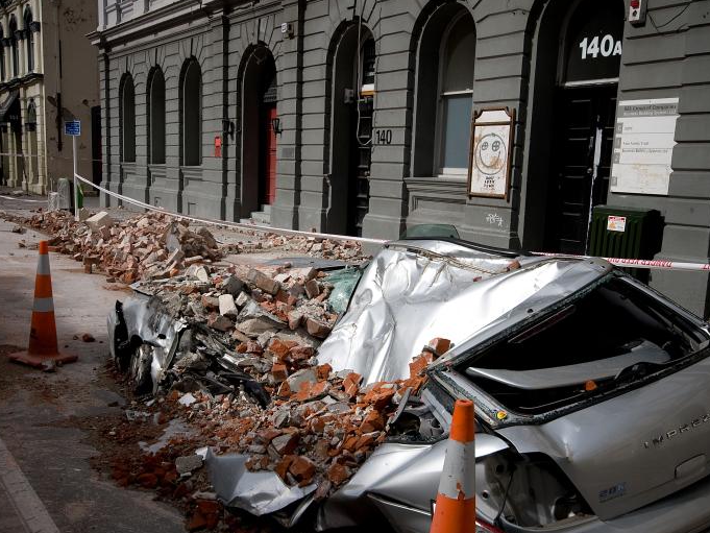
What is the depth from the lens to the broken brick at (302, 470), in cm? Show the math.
Opposite edges: (302, 455), (302, 485)
Actual size parallel to the image plane ≈ 14.9 cm
Size in the image = 485 - 455 = 30 px
Focal length ≈ 670 px
Depth = focal length × actual size / size in the image = 670 × 14.9 / 30 = 332.8 cm
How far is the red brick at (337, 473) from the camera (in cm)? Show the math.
Opposite edges: (346, 465), (331, 483)
Actual size parallel to the image plane ≈ 11.4 cm
Size in the image = √((346 - 331)² + (483 - 465)²) = 23 px
Depth = focal length × actual size / size in the image = 670 × 11.4 / 23 = 332.1 cm
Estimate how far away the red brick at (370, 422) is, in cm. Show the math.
Opposite edges: (360, 424), (385, 424)
Actual size parallel to the image plane ≈ 12.9 cm
Size in the image = 385 - 360 = 25 px
Depth = focal length × actual size / size in the image = 670 × 12.9 / 25 = 345.7 cm
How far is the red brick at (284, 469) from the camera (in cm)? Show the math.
Opposite edges: (286, 454), (286, 482)
Actual size parallel to the image plane ≈ 14.2 cm
Size in the image = 482 - 454 = 28 px
Depth = focal length × actual size / size in the image = 670 × 14.2 / 28 = 339.8 cm
